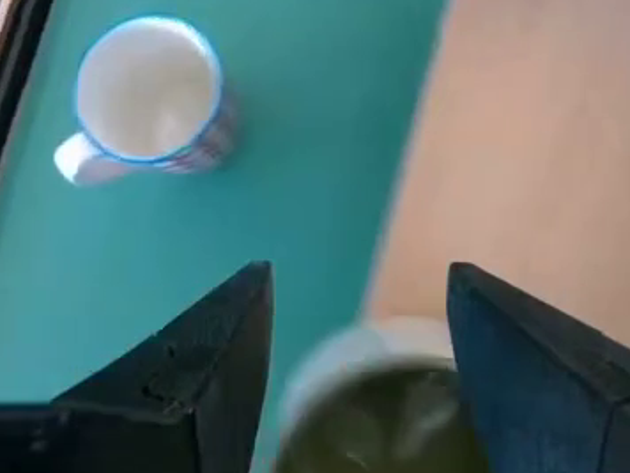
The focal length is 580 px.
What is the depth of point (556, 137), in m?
0.24
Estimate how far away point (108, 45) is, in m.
0.31
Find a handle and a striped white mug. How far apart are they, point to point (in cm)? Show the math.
Handle: pixel (89, 169), depth: about 32.1 cm
Striped white mug: pixel (153, 103), depth: about 33.4 cm
Gap in the image plane: about 5.0 cm
Depth gap = 33.4 - 32.1 = 1.3 cm
Distance = sqrt(gap in the image plane^2 + depth gap^2) = sqrt(5.0^2 + 1.3^2) = 5.2 cm
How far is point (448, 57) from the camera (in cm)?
25.4
